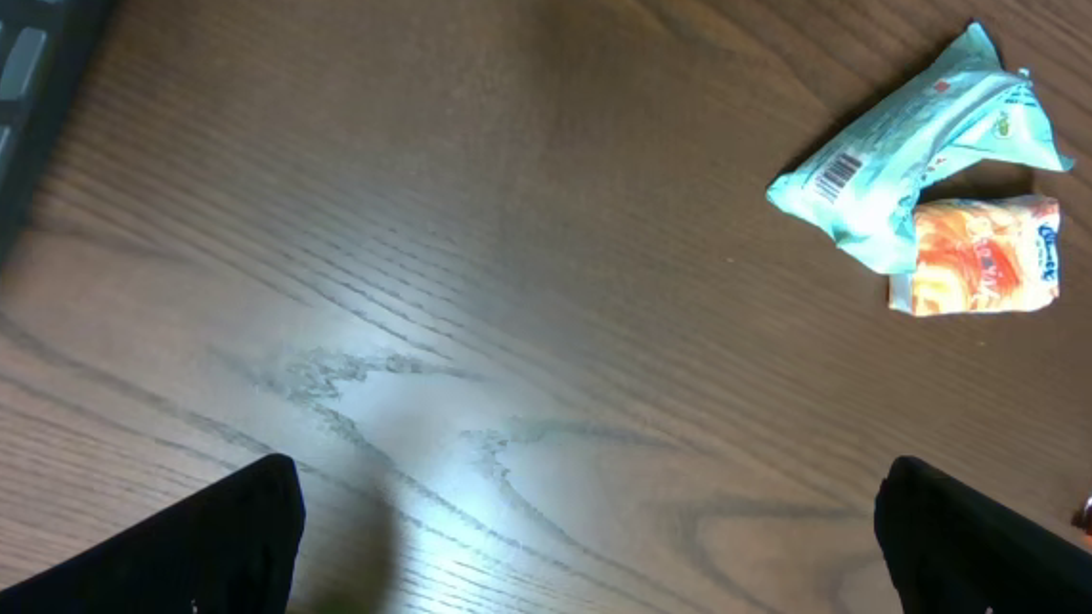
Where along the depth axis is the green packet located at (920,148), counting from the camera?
10 inches
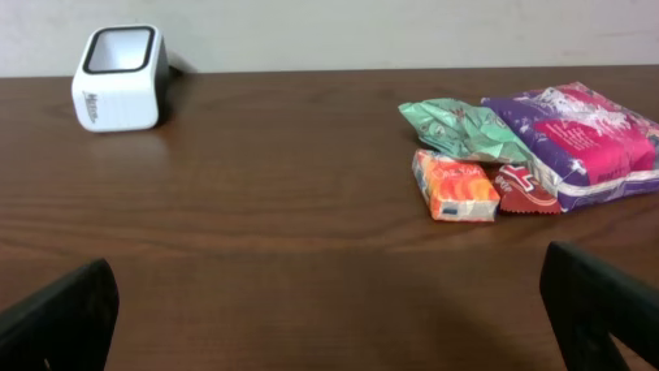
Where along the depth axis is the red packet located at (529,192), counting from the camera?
13 inches
